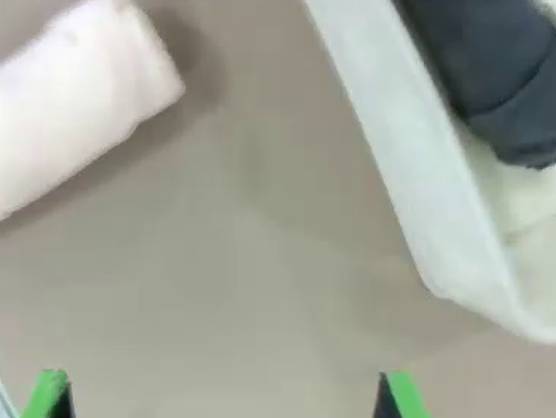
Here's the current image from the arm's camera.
- If you measured from the camera, would the surface at x=534, y=292 or the surface at x=364, y=278 be closer?
- The surface at x=534, y=292
- At what distance from the camera does the surface at x=198, y=159 appear?
- Approx. 13.2 inches
- camera to the surface at x=254, y=304 distance pls
- Approx. 13.5 inches
- Find the distance between the surface at x=375, y=69 and the camera.
- Approx. 10.0 inches
- What's the depth of the surface at x=208, y=383 in this frame?
- Approx. 13.7 inches
- distance camera the surface at x=85, y=328
- Approx. 13.6 inches
